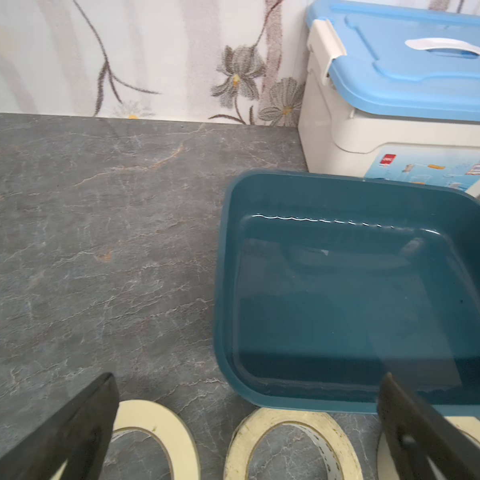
Q1. In the photo, does the storage box near (x=436, y=99) appear to the left of the hand?
A1. nope

Q2. What distance along the pointing axis separates the jaws from the storage box near (x=436, y=99)? Use inches.
A2. 9.4 inches in the pointing direction.

Q3. From the hand camera, give the storage box near (x=436, y=99)'s vertical offset from the gripper centerline. Use inches.
A3. Nudge it 3.3 inches up.

